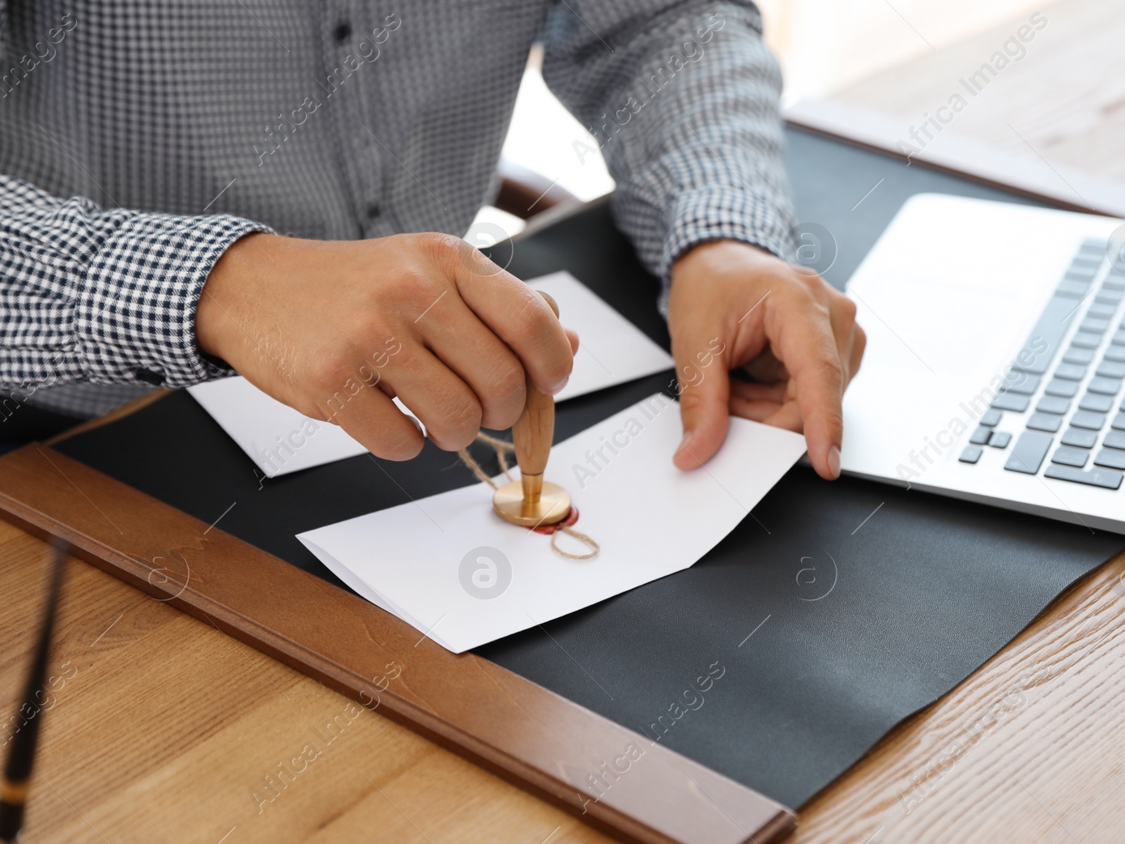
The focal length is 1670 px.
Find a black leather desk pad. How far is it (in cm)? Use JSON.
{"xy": [760, 595], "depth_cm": 71.8}
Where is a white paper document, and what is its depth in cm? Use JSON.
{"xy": [518, 562], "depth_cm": 73.1}
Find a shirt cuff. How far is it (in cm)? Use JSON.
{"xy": [152, 300], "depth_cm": 74.8}
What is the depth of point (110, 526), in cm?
73.5
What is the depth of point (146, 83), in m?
0.934
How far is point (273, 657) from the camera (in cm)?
68.1
